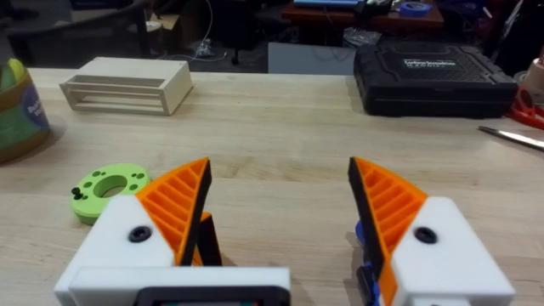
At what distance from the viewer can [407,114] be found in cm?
51.1

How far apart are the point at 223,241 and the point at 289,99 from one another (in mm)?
312

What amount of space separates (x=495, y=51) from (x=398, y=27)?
142.1 cm

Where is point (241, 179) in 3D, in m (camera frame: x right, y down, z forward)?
(-0.044, 0.041, 0.406)

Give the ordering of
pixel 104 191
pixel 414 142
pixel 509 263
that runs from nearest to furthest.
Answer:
1. pixel 509 263
2. pixel 104 191
3. pixel 414 142

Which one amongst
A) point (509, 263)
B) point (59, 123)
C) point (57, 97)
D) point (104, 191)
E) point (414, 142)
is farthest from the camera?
point (57, 97)

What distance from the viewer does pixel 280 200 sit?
1.239ft

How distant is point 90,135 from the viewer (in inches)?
19.18

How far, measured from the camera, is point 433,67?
0.518 meters

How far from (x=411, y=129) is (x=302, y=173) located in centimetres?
20.3

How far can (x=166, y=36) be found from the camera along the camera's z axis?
9.623 ft

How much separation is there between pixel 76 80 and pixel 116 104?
0.269 ft

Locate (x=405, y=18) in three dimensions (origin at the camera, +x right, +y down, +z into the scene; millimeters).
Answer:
(531, -536, 1276)

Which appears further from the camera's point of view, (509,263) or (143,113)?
(143,113)

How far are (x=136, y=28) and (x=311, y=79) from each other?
34.17 inches

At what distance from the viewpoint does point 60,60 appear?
1.033 meters

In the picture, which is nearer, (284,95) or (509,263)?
(509,263)

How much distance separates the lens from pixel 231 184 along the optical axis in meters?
0.400

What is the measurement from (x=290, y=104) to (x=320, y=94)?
6.7 cm

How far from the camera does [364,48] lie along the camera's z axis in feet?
1.940

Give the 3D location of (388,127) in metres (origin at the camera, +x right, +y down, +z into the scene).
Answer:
(0.179, -0.033, 0.492)

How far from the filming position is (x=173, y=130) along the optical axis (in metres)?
0.495

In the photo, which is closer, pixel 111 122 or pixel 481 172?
pixel 481 172
